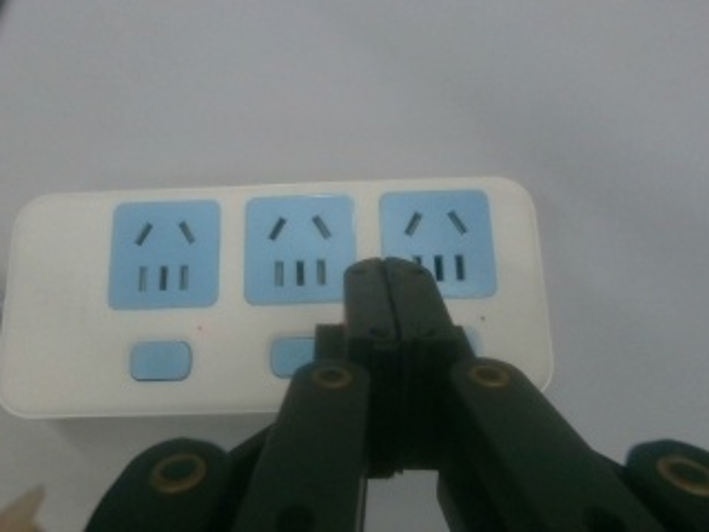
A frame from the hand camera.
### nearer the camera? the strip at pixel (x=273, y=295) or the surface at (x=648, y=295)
the strip at pixel (x=273, y=295)

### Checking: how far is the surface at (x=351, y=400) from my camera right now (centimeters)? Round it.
7 centimeters

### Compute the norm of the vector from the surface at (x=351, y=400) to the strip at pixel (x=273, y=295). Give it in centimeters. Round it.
8 centimeters

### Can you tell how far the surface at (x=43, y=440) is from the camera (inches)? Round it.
6 inches

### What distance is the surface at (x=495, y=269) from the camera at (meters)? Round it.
0.15 meters

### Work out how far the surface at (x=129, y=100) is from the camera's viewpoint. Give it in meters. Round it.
0.19 meters

